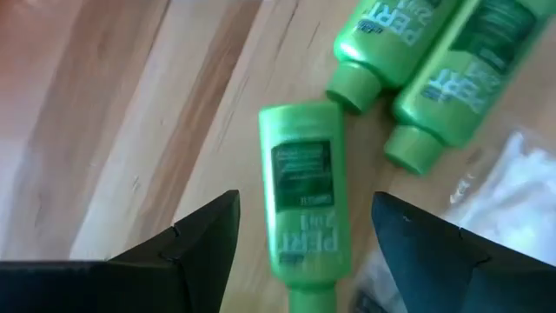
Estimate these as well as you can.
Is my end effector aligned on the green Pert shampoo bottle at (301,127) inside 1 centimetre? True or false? false
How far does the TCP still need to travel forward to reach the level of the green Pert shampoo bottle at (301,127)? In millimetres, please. 27 millimetres
